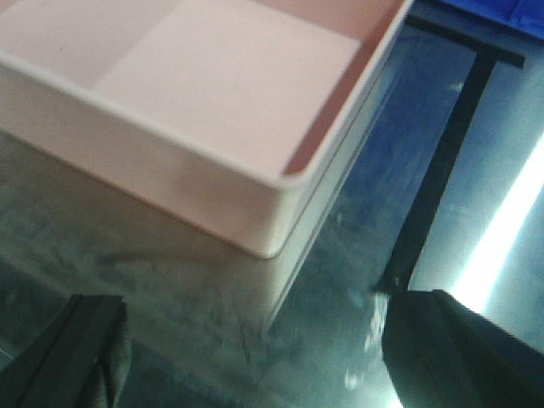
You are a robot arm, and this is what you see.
Report the depth difference of pixel (12, 46) with respect to pixel (527, 353).
[A] 238.7cm
[B] 29.3cm
[C] 59.0cm
[D] 118.7cm
Answer: [B]
depth of pixel (126, 153)
[A] 47.0cm
[B] 28.2cm
Answer: [B]
Pick the nearer of pixel (313, 274) and pixel (514, 65).
[A] pixel (313, 274)
[B] pixel (514, 65)
Answer: [A]
closer to camera: pixel (49, 8) or pixel (100, 188)?
[A] pixel (100, 188)
[B] pixel (49, 8)
Answer: [A]
Next, the distance between pixel (514, 65) and pixel (313, 274).
[A] 27.5cm
[B] 9.8cm
[C] 16.4cm
[D] 5.8cm
Answer: [A]
Could you tell me how far apart pixel (12, 46) and pixel (126, 153) really are?
[A] 2.5cm
[B] 9.2cm
[C] 17.7cm
[D] 4.8cm
Answer: [C]
